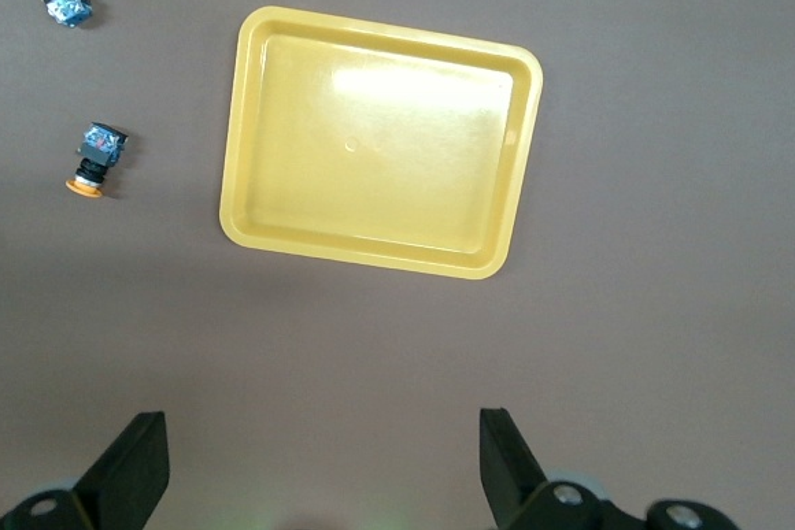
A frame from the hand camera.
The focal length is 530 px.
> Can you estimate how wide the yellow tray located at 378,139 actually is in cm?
33 cm
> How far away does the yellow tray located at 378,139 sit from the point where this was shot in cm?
61 cm
